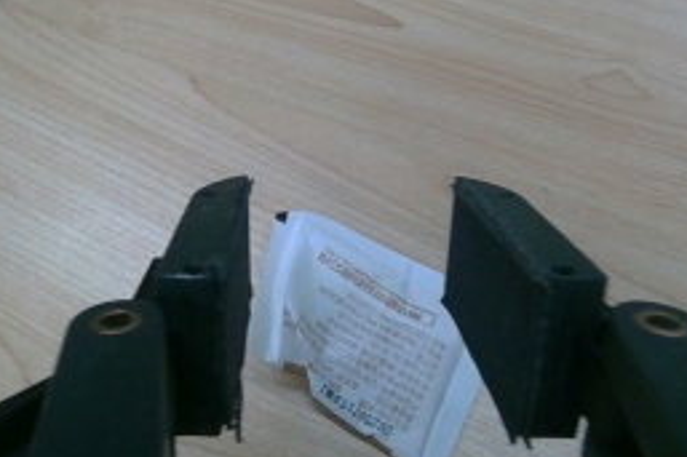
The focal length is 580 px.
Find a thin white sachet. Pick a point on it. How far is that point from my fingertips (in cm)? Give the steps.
Where the fingertips would meet: pixel (346, 231), depth ≈ 11.2 cm
Thin white sachet: pixel (351, 314), depth ≈ 15.1 cm
Ahead = object depth − fingertip depth = 15.1 − 11.2 = 3.9 cm
Right of the fingertips ≈ 0.4 cm
Down from the fingertips ≈ 2.4 cm
Total distance = √(ahead² + right² + down²) = √(3.9² + 0.4² + 2.4²) = 4.6 cm
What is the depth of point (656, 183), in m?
0.172
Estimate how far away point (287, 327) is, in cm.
14.0
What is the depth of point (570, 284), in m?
0.071
